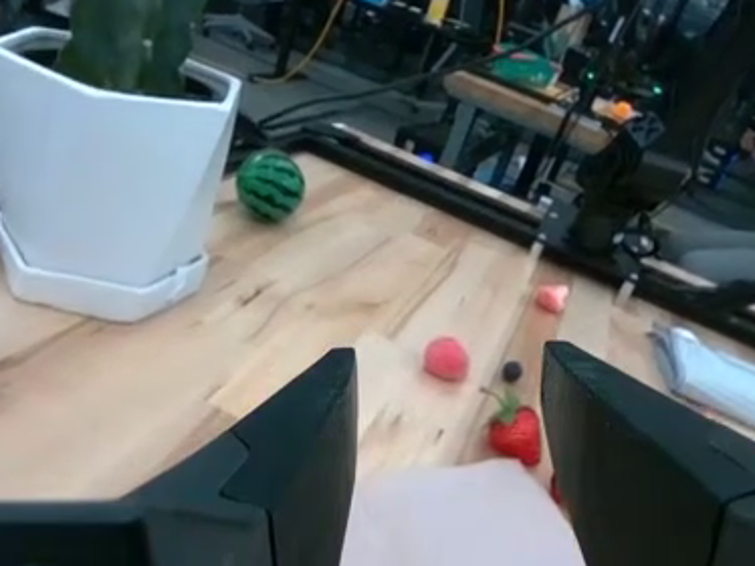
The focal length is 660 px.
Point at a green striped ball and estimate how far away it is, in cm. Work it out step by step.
Position in the image: (269, 174)
Endpoints: (246, 161), (295, 209)
Span in the image = √((295 − 246)² + (209 − 161)²) = 69 px
Physical span ≈ 6.0 cm
Depth = focal length × physical span ÷ span in the image = 660 × 6.0 ÷ 69 = 57.4 cm
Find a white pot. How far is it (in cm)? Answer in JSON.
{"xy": [108, 160], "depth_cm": 34.4}
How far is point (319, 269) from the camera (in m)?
0.543
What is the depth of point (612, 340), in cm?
60.9
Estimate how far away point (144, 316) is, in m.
0.401
